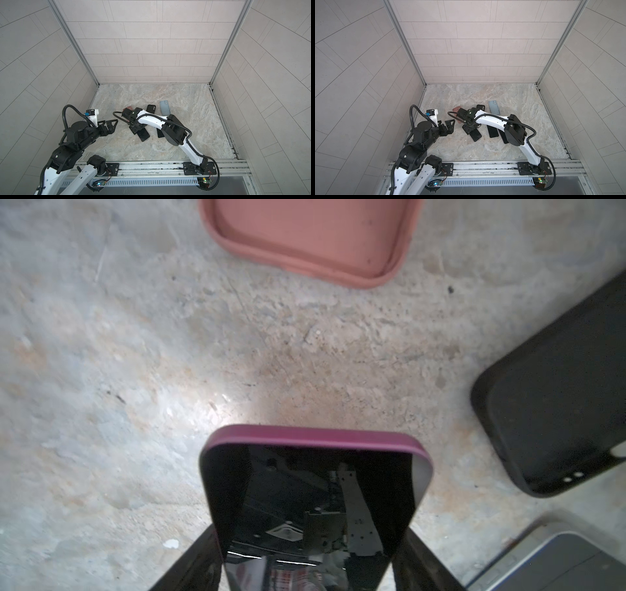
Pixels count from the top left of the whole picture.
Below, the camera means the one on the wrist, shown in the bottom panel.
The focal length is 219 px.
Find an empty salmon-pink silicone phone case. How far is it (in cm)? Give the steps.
Position in the image: (305, 232)
Opposite edges: (217, 243), (409, 243)
Size in pixels = 409 - 217 = 192 px
Physical size: about 7.1 cm
Depth = focal length * physical size / size in pixels = 219 * 7.1 / 192 = 8.1 cm
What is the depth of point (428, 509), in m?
0.12
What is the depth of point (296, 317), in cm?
9.3
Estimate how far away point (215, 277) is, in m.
0.09
